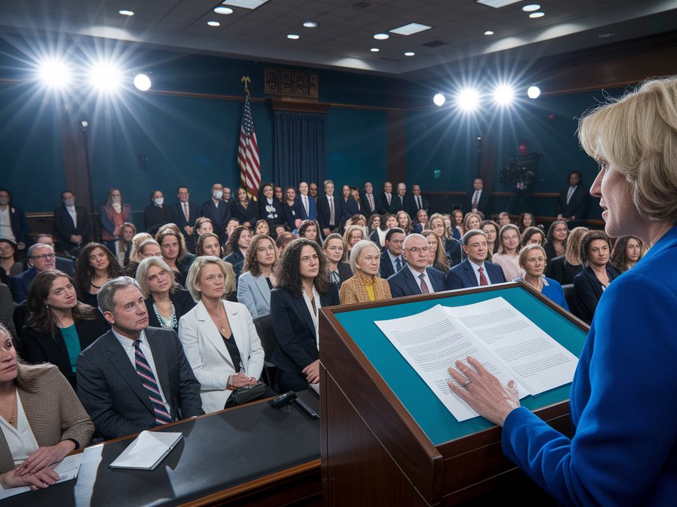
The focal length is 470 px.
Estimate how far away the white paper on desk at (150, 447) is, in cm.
159.9
